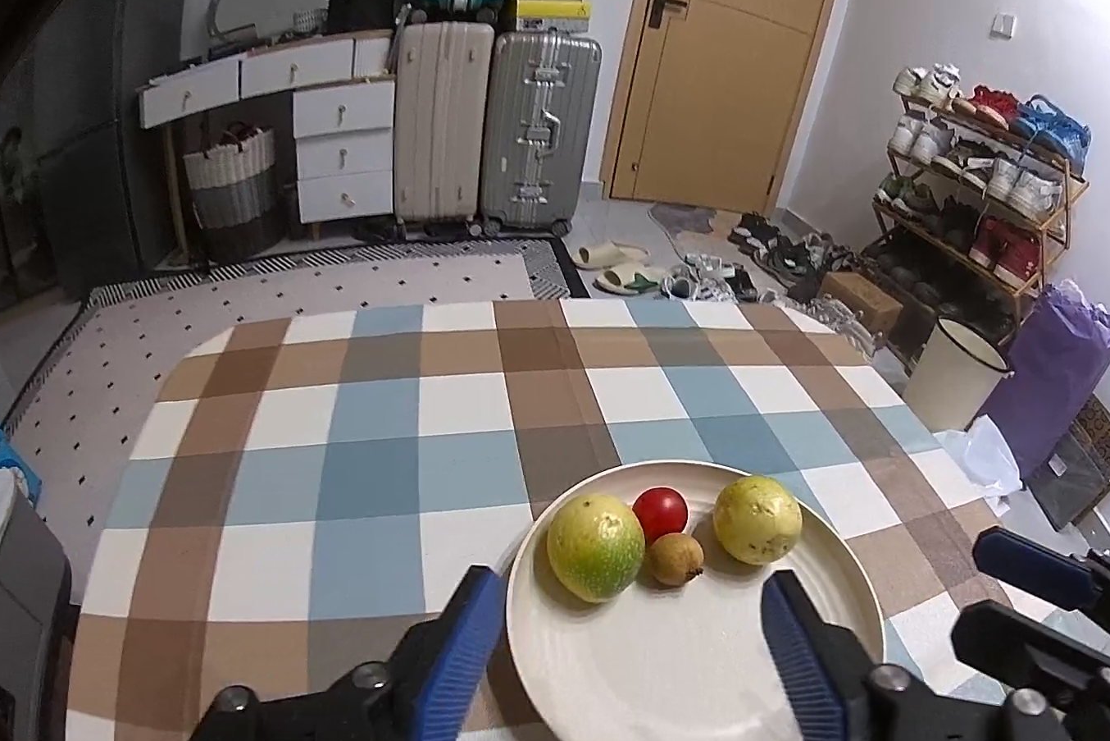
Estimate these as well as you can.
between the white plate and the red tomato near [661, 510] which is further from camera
The red tomato
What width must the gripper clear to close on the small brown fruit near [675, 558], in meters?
0.029 metres
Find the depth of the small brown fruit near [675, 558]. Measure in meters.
0.250 metres
